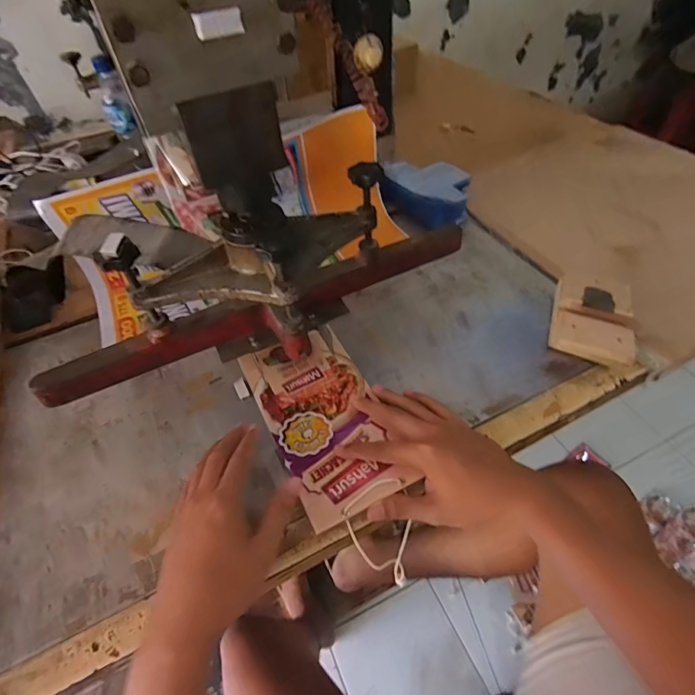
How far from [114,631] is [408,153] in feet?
3.22

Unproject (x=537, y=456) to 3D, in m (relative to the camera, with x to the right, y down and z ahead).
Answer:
(0.642, 0.368, 1.443)

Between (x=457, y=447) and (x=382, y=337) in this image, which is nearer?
(x=457, y=447)

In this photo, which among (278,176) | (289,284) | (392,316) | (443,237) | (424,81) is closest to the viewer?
(289,284)

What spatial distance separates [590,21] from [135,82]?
2.68m

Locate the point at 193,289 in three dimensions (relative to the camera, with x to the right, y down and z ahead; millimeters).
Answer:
(-146, -55, 404)

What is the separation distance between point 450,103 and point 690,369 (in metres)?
1.34

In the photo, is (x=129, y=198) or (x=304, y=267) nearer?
(x=304, y=267)

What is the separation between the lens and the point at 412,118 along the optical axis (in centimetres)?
104.7

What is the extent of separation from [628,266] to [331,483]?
0.53 meters

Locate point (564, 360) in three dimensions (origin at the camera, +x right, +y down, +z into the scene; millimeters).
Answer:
(256, 15, 502)

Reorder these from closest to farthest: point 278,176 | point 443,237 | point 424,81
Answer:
1. point 443,237
2. point 278,176
3. point 424,81

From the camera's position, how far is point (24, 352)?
22.97 inches

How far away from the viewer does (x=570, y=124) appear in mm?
906

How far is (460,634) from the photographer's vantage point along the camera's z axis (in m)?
1.10

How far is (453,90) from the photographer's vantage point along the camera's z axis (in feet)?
3.72

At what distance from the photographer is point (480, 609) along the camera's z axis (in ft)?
3.67

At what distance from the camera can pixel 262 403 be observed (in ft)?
1.61

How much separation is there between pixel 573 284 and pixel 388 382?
0.27 meters

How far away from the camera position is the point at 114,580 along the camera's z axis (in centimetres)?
37.9

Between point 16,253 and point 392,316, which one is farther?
point 16,253

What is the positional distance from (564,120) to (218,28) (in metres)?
0.90

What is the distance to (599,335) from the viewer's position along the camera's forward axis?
1.560ft
